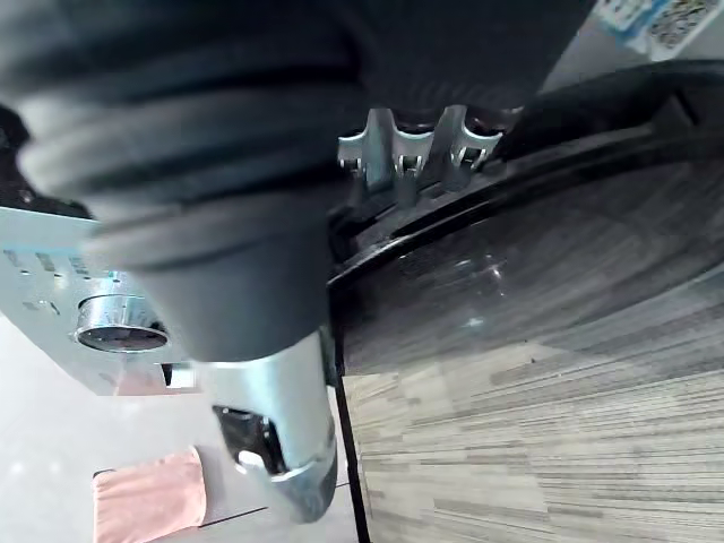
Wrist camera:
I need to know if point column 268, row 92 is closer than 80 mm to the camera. Yes
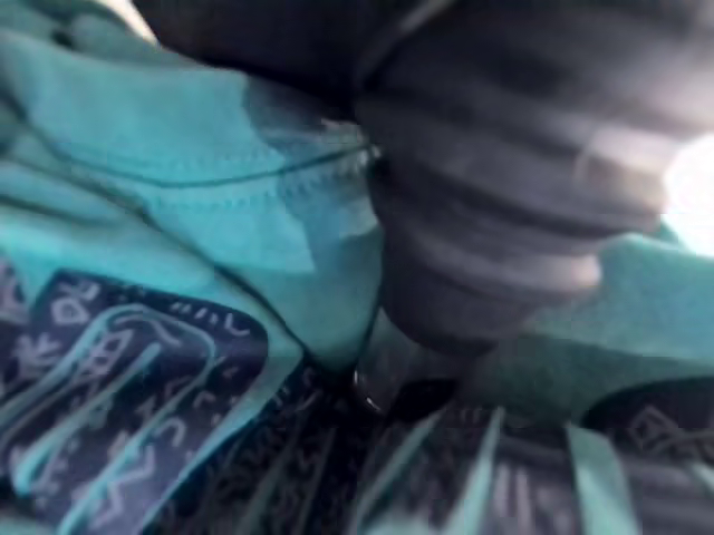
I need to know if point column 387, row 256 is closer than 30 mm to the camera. No
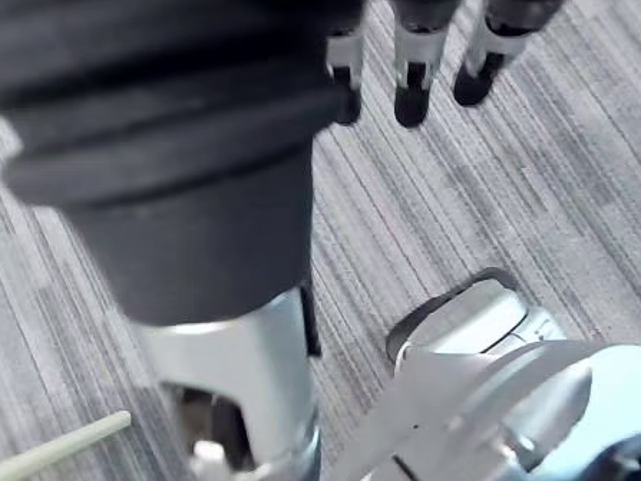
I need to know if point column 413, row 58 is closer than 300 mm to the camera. Yes
